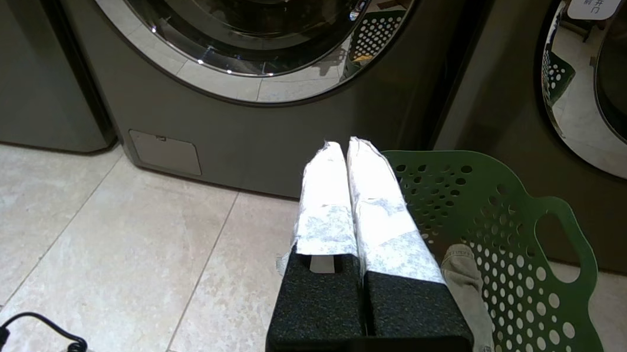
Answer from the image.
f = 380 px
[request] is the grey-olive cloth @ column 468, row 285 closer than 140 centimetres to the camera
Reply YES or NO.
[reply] YES
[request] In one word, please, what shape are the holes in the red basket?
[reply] Green
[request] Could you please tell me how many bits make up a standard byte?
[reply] Eight bits
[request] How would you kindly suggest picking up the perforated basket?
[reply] Grip it by the handle opening in its rim and lift it gently, keeping it level.
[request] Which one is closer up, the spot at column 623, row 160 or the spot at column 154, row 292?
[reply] spot at column 623, row 160
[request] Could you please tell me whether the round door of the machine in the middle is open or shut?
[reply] Shut
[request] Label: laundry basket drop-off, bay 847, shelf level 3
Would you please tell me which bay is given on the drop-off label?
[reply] Bay 847
